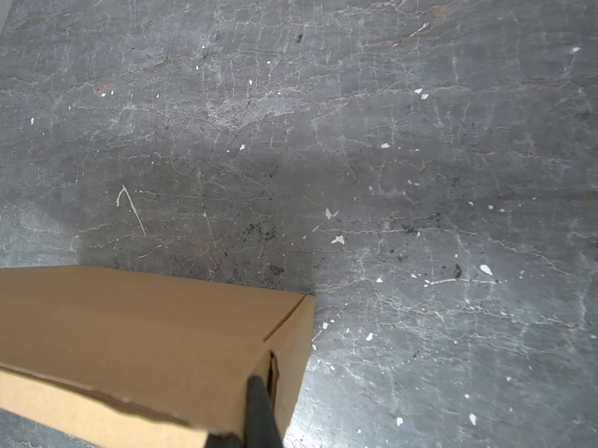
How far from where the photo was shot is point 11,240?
32.7 cm

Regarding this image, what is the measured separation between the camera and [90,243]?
12.12 inches

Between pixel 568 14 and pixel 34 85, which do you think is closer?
pixel 568 14

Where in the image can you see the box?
[76, 323]

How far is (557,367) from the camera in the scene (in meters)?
0.241

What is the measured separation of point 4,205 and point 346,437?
1.651 ft

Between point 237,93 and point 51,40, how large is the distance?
0.328 m

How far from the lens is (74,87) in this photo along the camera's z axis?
348 mm

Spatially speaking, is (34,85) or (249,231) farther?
(34,85)

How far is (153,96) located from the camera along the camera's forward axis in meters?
0.325

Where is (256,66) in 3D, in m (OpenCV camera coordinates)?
(-0.049, -0.161, 0.310)

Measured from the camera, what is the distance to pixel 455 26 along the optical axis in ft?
0.941

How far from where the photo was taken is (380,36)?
29.5 centimetres

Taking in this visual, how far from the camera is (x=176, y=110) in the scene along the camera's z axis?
0.317m

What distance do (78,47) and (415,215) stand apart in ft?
1.559

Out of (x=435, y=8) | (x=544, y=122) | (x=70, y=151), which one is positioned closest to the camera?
(x=544, y=122)

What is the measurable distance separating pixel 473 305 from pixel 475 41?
0.211 meters

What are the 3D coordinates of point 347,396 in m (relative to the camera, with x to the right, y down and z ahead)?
(0.038, 0.137, 0.252)
